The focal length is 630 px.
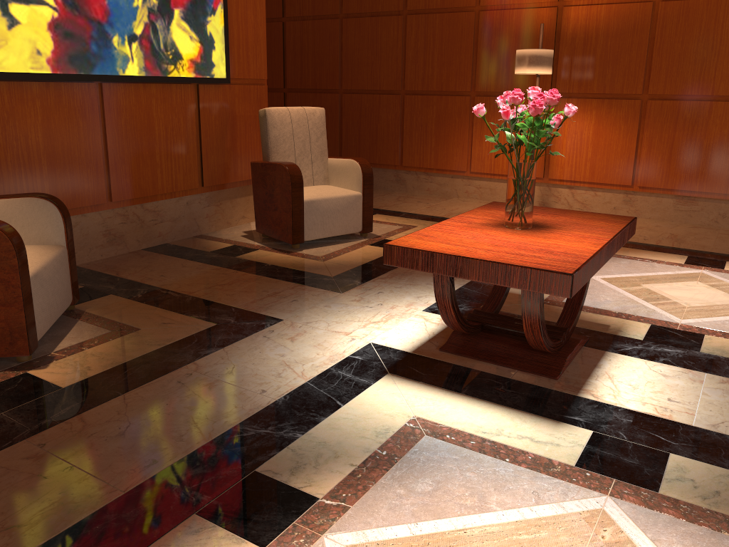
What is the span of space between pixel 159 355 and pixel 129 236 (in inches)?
73.4

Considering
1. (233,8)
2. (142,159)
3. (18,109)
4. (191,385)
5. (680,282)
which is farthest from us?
(233,8)

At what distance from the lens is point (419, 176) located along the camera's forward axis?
686 centimetres

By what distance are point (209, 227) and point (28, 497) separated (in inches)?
130

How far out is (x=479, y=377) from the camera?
99.1 inches

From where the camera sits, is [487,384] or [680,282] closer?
[487,384]

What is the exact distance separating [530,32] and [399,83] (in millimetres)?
1464

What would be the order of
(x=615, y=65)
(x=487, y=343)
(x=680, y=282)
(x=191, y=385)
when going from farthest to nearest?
1. (x=615, y=65)
2. (x=680, y=282)
3. (x=487, y=343)
4. (x=191, y=385)

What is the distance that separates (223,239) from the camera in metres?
4.71

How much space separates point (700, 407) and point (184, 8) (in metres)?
3.86

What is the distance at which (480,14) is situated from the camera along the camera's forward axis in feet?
20.0

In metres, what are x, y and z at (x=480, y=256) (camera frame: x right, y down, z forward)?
(0.42, 0.03, 2.27)

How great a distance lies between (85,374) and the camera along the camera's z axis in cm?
250

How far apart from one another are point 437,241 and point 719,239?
3505 mm

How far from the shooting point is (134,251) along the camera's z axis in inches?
171

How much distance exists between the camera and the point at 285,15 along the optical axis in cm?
734

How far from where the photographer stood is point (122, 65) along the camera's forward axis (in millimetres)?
3954

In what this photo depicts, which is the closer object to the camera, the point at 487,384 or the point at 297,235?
the point at 487,384

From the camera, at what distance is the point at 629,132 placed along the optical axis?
5596 millimetres

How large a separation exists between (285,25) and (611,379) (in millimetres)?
6071

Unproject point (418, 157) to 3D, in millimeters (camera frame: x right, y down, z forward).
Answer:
(577, -978, 6768)

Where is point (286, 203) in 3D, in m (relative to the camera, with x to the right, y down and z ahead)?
(-0.54, -0.31, 4.38)

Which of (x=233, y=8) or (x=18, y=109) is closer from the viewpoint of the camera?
(x=18, y=109)
